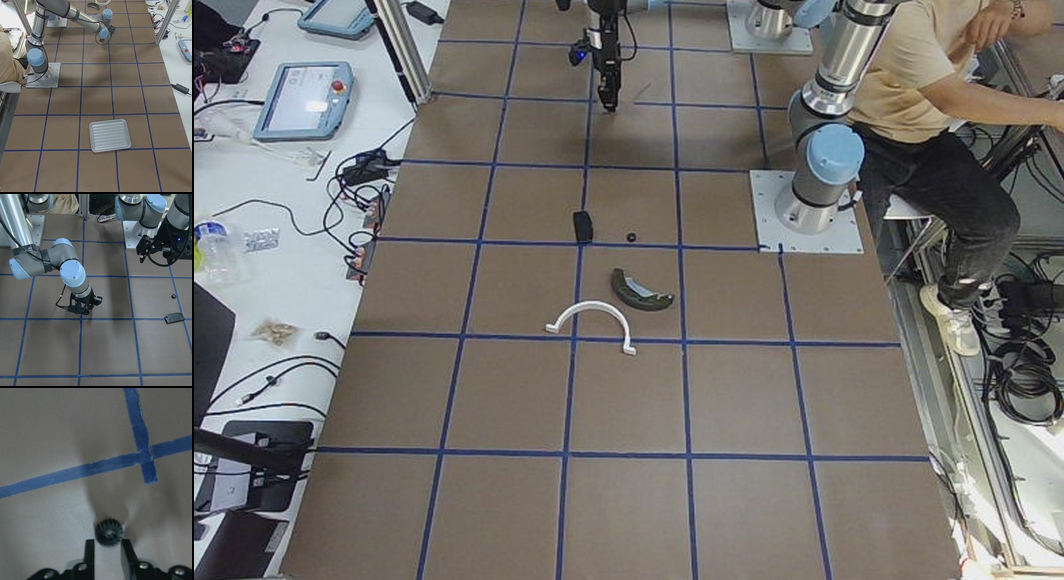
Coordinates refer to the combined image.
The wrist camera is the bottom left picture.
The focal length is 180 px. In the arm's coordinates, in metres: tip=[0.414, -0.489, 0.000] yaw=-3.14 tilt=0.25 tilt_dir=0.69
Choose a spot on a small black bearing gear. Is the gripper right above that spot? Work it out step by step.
Small black bearing gear: at (108, 532)
Spot straight below the gripper: (108, 550)
Gap right in the image ≈ 0.000 m
Gap up in the image ≈ 0.019 m
Image right, in the arm's axes = (cos(yaw), sin(yaw)) = (cos(-3.14), sin(-3.14)) = (-1.000, -0.002)
Image up, in the arm's axes = (-sin(yaw), cos(yaw)) = (0.002, -1.000)
Move = gap right × image right + gap up × image up = 0.000 × (-1.000, -0.002) + 0.019 × (0.002, -1.000) = (0.000, -0.019) m
Goal = tip + move = (0.414, -0.489) + (0.000, -0.019) = (0.414, -0.508) m
Distance to move = √(0.000² + (-0.019)²) = 0.019 m
Lined up (within 0.02 m)? 0.019 < 0.02, so yes
